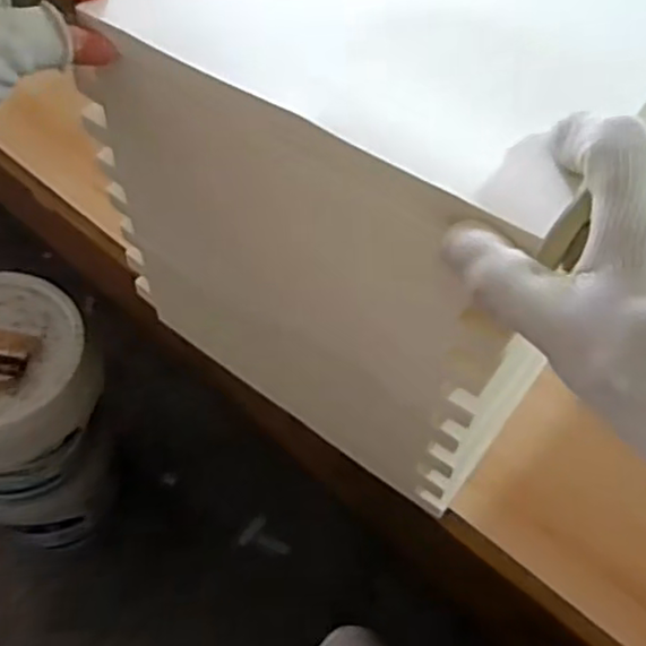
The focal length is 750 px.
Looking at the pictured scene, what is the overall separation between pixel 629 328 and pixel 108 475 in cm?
108.7

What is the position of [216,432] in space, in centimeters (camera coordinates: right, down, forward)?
(-18.5, 18.9, 129.8)

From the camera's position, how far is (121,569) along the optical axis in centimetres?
122.0

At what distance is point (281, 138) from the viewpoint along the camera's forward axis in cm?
34.2

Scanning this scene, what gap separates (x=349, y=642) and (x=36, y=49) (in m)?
0.664

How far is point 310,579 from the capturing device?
4.091ft

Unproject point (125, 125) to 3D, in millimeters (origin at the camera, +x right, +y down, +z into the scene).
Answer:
(-116, -117, 429)

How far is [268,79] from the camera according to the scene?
342 millimetres

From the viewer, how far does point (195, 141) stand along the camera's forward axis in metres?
0.389

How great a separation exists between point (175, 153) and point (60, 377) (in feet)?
1.966

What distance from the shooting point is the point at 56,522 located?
117.8 centimetres

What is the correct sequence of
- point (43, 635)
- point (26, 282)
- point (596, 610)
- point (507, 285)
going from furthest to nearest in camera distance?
point (43, 635) → point (26, 282) → point (596, 610) → point (507, 285)

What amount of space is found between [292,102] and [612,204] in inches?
5.60

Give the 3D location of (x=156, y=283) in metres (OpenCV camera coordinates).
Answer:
(-0.125, -0.030, 0.554)

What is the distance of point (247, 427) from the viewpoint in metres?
1.305

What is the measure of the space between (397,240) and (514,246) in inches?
2.21

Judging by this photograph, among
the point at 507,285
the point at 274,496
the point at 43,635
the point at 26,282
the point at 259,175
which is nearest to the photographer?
the point at 507,285

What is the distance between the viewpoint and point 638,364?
0.889 feet

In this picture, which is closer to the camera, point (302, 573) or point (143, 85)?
point (143, 85)

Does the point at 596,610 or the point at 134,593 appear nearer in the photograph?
the point at 596,610

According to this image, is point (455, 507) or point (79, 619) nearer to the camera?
point (455, 507)

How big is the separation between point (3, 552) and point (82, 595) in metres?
0.146

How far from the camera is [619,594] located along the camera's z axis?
51.6 centimetres
